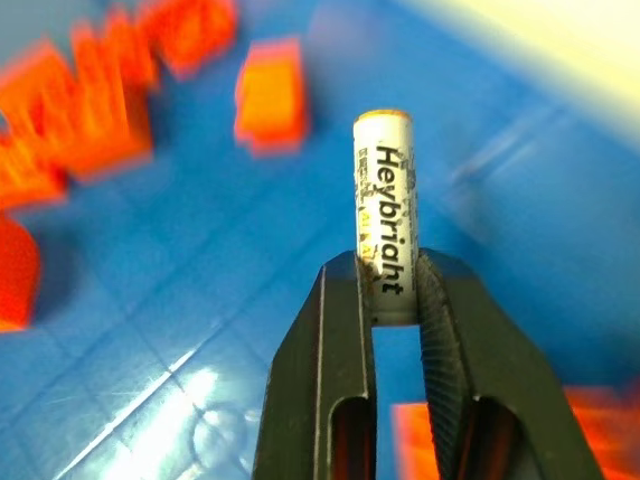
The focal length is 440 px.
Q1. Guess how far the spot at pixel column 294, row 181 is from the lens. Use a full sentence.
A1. The spot at pixel column 294, row 181 appears at a camera distance of 167mm.

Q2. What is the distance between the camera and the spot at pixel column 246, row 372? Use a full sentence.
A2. The picture puts the spot at pixel column 246, row 372 at a depth of 145mm.

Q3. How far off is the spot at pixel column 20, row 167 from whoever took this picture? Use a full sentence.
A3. The range from the camera to the spot at pixel column 20, row 167 is 176mm.

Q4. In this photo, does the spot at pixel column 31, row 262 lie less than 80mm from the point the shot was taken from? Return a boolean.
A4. False

